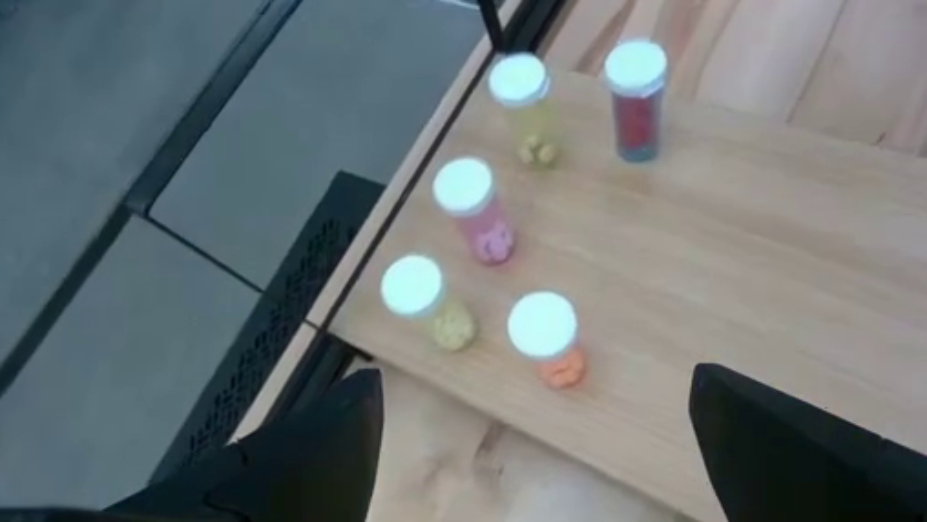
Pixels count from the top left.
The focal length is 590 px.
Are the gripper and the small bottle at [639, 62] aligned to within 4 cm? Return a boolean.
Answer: False
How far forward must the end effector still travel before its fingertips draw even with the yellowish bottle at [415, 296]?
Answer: Roughly 12.8 cm.
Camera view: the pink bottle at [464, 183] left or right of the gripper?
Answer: Left.
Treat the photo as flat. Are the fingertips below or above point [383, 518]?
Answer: Above.
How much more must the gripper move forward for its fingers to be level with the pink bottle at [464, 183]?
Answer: Roughly 15.9 cm.
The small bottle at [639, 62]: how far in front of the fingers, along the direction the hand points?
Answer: Roughly 18.0 cm.
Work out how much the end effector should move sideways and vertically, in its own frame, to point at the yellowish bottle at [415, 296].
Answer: Left 3.7 cm, down 2.9 cm.
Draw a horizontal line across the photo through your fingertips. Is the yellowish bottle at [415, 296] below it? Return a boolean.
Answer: False.
